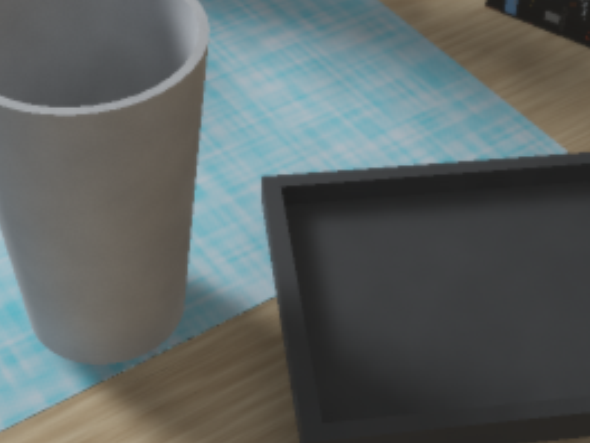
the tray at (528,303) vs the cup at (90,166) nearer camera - the cup
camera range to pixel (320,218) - 0.464 m
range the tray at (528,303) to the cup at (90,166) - 0.160 m
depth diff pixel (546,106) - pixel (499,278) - 0.073 m
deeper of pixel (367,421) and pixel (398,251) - pixel (398,251)
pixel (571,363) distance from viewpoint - 0.418 m
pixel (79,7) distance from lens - 0.394 m
